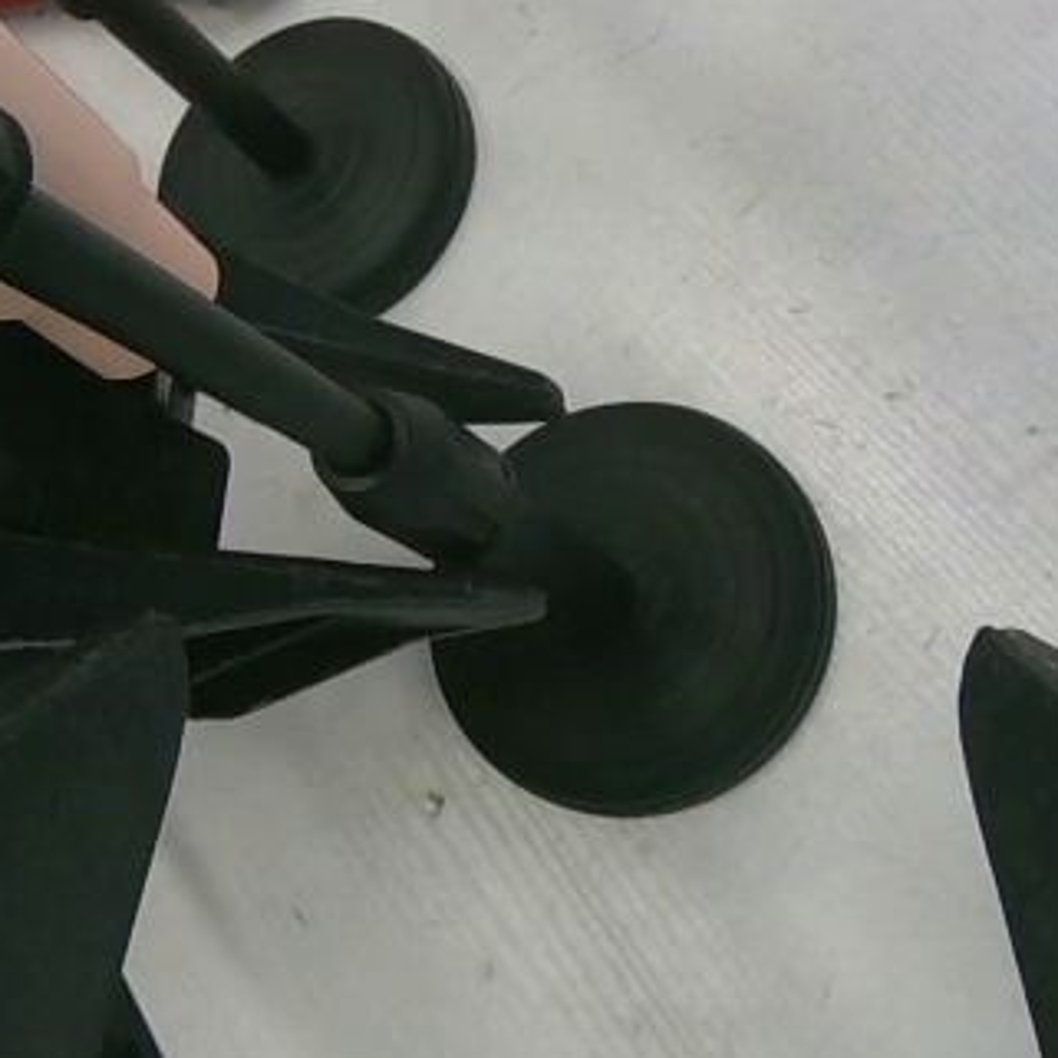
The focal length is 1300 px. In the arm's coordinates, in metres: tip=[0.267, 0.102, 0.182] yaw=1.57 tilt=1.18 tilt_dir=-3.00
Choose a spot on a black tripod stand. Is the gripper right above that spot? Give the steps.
Black tripod stand: pixel (637, 588)
Where the gripper would land: (827, 774)
Gap right in the picture ≈ -0.045 m
Gap up in the picture ≈ 0.047 m
Picture right, in the arm's axes = (cos(yaw), sin(yaw)) = (cos(1.57), sin(1.57)) = (0.001, 1.000)
Picture up, in the arm's axes = (-sin(yaw), cos(yaw)) = (-1.000, 0.001)
Move = gap right × picture right + gap up × picture up = -0.045 × (0.001, 1.000) + 0.047 × (-1.000, 0.001) = (-0.047, -0.045) m
Goal = tip + move = (0.267, 0.102) + (-0.047, -0.045) = (0.220, 0.057) m
Length of the move = √((-0.047)² + (-0.045)²) = 0.065 m
Lined up (within 0.02 m)? 0.065 ≥ 0.02, so no
